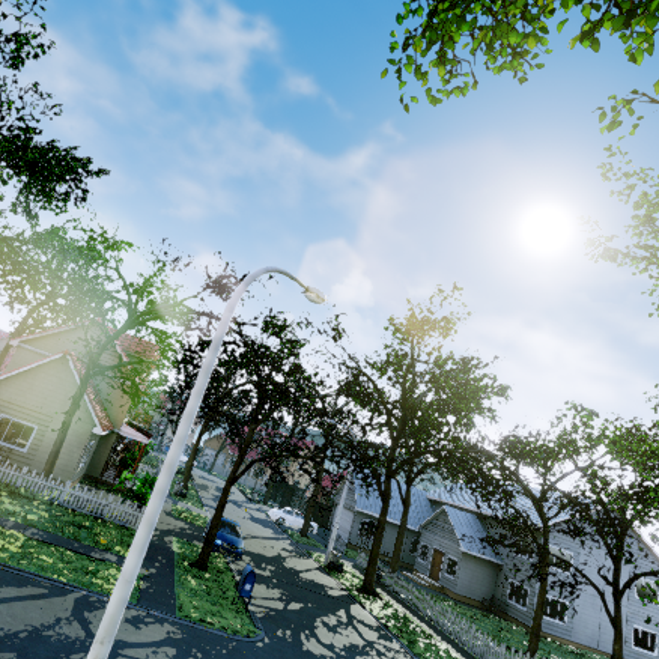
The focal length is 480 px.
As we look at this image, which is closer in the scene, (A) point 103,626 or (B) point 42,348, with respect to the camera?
(A) point 103,626

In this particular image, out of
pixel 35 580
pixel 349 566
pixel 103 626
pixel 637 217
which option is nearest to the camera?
pixel 103 626

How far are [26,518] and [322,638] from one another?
11777mm

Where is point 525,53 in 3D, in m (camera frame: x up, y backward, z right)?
(7.30, -12.65, 5.06)

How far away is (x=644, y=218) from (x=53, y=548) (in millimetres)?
21725

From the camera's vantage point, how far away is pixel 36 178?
1273 inches

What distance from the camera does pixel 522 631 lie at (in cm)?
3407

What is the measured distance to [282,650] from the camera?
615 inches

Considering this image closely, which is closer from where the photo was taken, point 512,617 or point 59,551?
point 59,551

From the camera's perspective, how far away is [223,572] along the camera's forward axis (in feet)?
69.7

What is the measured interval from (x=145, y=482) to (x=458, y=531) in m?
25.0

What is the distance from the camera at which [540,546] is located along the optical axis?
91.2ft

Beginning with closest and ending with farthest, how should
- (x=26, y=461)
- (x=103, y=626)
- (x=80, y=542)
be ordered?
(x=103, y=626) → (x=80, y=542) → (x=26, y=461)

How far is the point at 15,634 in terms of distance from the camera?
10375 mm

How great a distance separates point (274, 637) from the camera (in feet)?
54.1

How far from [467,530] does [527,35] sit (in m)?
38.7

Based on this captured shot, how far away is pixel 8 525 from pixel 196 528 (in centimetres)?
1341

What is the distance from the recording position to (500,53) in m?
12.6

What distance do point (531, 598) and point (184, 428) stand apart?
35.0m

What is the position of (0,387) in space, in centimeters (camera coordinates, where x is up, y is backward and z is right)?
(-306, -2424, -1767)

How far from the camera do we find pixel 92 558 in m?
16.5

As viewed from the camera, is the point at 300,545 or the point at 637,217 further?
the point at 300,545

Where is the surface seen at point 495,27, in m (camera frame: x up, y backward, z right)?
(3.57, -5.60, 1.92)
